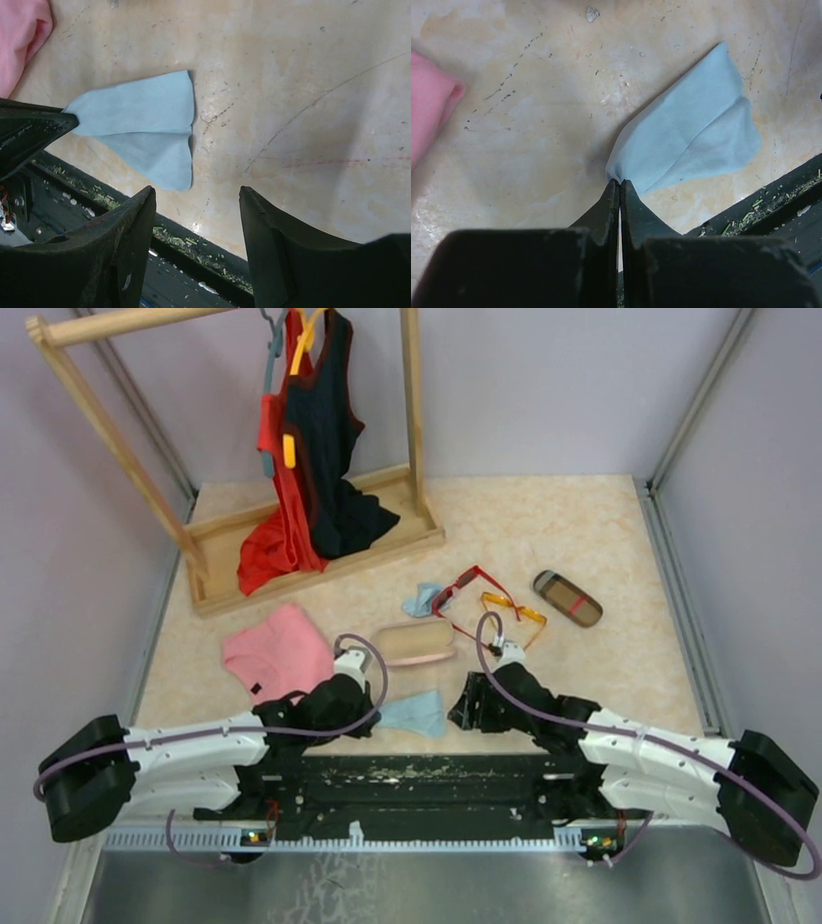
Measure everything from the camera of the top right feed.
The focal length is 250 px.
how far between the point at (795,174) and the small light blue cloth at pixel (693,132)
The real-world distance between the point at (795,174) and the small light blue cloth at pixel (693,132) is approximately 14.5 cm.
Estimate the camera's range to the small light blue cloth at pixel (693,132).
Judging by eye, the small light blue cloth at pixel (693,132) is 17.7 cm from the camera.
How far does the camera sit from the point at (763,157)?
The point at (763,157) lies at roughly 20.7 cm from the camera.
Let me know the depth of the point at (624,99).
The camera sees the point at (624,99) at a depth of 16.2 cm.
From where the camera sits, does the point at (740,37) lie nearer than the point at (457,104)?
nope
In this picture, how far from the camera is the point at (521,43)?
Along the camera's viewing axis, the point at (521,43) is 13.8 cm out.
